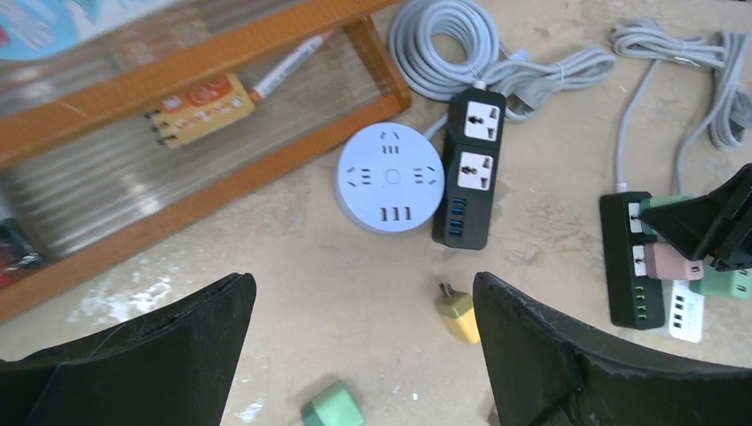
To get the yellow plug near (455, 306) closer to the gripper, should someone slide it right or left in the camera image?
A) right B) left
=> B
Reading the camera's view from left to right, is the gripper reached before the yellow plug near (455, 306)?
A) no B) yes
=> B
